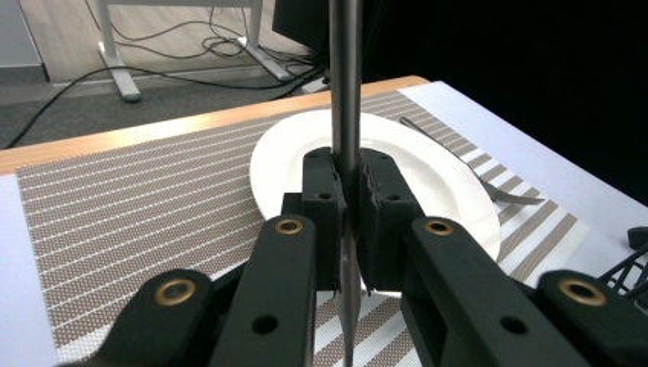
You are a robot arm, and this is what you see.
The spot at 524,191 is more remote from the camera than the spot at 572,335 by 32.9 centimeters.
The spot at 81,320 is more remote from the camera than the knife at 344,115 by 8.6 centimeters.
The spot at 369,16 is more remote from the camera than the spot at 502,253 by 124.5 centimeters.
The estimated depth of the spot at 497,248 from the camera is 25.0 centimeters.
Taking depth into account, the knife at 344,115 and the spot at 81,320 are 19.2 centimeters apart.
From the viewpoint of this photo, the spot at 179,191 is 26.6 centimeters away.
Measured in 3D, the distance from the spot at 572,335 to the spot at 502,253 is 28.0 centimeters.
